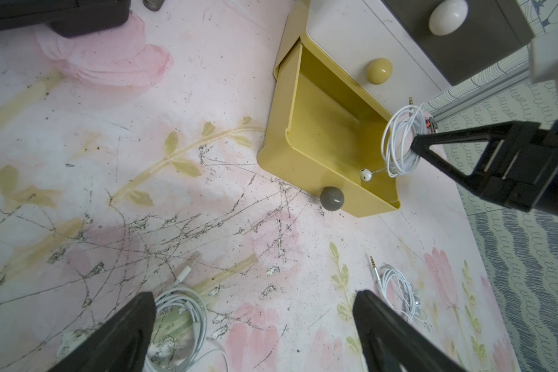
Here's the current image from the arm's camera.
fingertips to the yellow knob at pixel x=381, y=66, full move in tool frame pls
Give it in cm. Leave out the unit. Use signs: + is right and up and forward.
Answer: [15.5, 9.1, 22.9]
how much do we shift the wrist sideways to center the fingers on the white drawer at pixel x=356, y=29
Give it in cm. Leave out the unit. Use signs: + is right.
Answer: 11.9
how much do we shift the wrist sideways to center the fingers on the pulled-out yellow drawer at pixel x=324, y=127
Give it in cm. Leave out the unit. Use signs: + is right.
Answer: 11.6
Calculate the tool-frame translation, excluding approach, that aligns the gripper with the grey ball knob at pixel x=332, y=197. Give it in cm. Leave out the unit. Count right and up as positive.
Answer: [9.5, -4.1]
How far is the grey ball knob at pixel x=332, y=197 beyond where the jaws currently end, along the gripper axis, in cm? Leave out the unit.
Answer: 16.0
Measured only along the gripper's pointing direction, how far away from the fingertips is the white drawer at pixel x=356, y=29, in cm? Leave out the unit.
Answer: 23.4
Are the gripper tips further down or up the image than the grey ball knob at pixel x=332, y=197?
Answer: down
